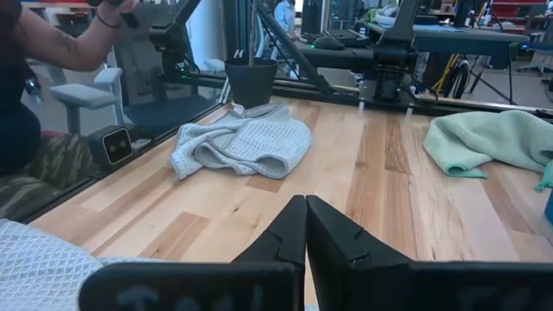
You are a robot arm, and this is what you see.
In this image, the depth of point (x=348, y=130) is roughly 0.548 m.
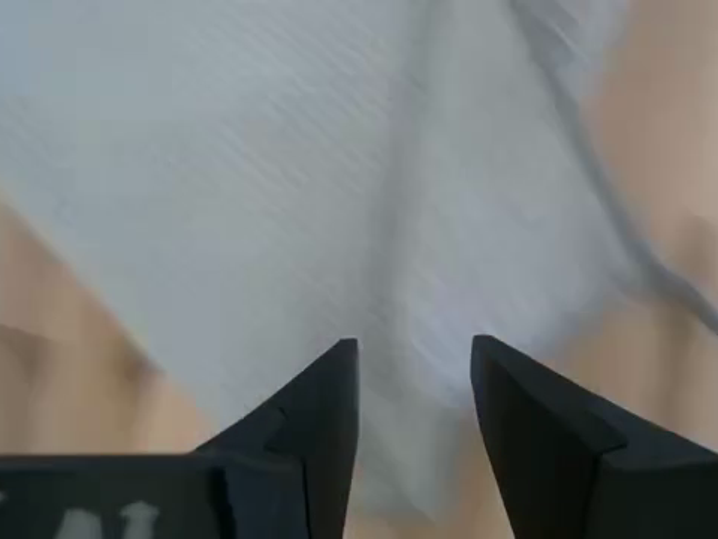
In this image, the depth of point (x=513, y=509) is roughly 0.083 m.
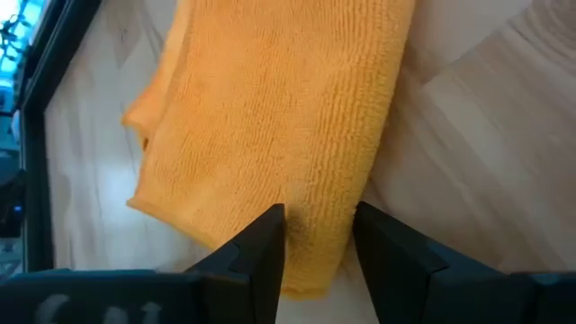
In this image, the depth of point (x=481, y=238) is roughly 0.084 m.
